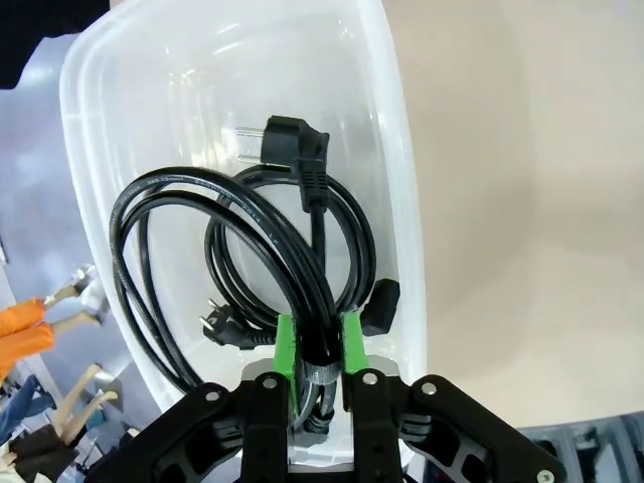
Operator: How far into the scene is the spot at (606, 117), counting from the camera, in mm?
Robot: 203 millimetres
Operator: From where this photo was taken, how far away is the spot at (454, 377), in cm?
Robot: 32 centimetres
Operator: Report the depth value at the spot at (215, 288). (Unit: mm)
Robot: 323 millimetres
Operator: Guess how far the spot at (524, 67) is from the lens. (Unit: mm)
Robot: 212 millimetres
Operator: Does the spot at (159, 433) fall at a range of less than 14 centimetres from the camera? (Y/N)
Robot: Y
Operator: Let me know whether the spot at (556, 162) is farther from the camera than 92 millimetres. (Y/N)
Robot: Y
